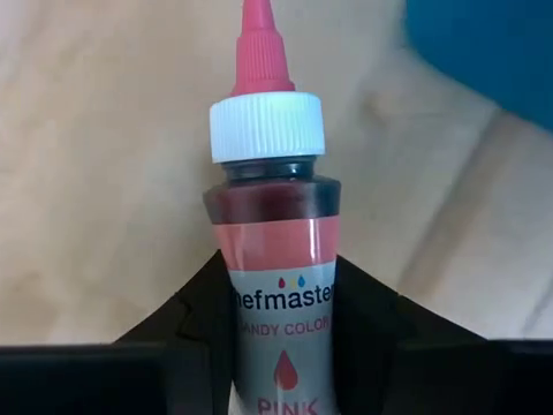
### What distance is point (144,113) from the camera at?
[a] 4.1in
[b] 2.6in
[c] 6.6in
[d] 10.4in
[a] 4.1in

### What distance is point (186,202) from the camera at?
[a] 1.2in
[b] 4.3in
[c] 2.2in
[b] 4.3in

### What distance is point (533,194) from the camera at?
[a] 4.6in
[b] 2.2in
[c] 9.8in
[a] 4.6in

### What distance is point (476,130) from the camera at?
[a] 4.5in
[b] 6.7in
[a] 4.5in

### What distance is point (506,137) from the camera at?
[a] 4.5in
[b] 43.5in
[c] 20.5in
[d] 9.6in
[a] 4.5in

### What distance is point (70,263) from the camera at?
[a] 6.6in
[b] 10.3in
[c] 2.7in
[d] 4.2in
[d] 4.2in

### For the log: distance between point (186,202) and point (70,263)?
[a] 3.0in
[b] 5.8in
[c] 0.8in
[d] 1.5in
[d] 1.5in

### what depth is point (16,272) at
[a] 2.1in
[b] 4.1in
[b] 4.1in

